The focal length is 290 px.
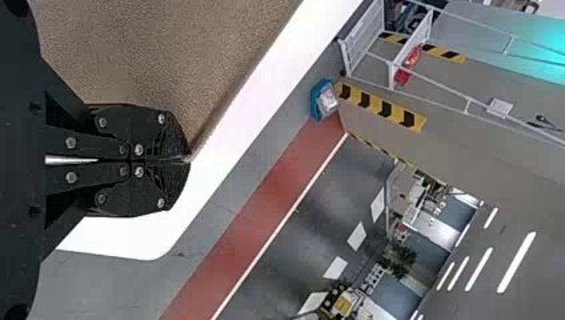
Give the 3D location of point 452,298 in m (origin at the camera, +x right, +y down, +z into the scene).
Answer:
(4.595, 3.864, 7.954)

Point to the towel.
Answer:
(160, 60)

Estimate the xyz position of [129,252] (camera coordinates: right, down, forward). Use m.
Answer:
(-0.273, 0.163, 0.499)

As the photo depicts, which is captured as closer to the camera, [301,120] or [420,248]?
[301,120]

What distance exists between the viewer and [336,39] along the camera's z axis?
2.115m

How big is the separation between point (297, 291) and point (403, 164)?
3.640 meters

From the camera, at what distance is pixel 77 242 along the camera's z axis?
413 mm

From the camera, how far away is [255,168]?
2.163 m

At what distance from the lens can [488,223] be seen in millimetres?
9314

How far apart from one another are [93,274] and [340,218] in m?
4.006

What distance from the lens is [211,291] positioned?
2588 millimetres

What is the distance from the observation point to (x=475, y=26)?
221.9 cm

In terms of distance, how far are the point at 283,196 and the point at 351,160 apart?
143.7 cm

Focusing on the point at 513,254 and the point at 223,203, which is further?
the point at 513,254

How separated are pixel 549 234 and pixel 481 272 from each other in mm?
5774

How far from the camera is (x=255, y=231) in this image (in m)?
2.681

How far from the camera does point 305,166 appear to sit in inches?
111.48

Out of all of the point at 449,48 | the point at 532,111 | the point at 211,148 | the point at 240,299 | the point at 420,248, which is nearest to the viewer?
the point at 211,148
